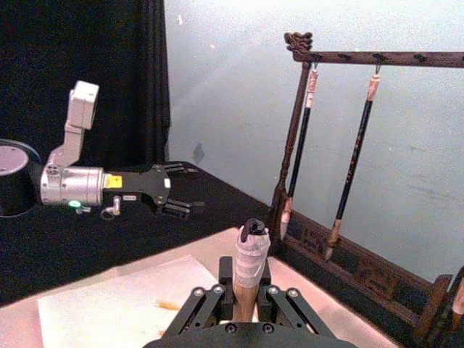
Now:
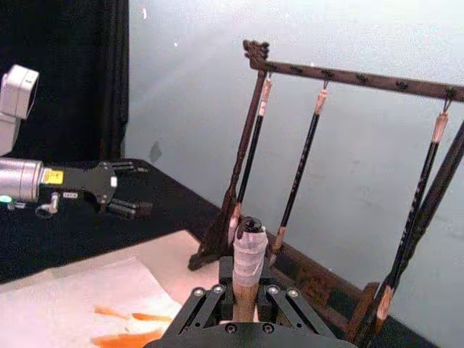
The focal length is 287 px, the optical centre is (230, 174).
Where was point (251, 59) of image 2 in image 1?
[294, 51]
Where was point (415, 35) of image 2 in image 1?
out of view
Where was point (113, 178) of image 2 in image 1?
[166, 180]
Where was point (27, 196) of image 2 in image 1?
[93, 200]
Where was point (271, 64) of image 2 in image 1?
[316, 54]
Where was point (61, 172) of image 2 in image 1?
[120, 177]
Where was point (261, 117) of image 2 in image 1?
[308, 109]
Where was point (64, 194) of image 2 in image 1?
[124, 197]
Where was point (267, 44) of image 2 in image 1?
[310, 34]
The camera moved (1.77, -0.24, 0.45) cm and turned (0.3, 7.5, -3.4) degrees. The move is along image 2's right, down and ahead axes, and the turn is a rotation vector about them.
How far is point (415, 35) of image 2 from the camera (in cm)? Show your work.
Same point in image 1: out of view, so can't triangulate
Depth ≈ 40.5 cm
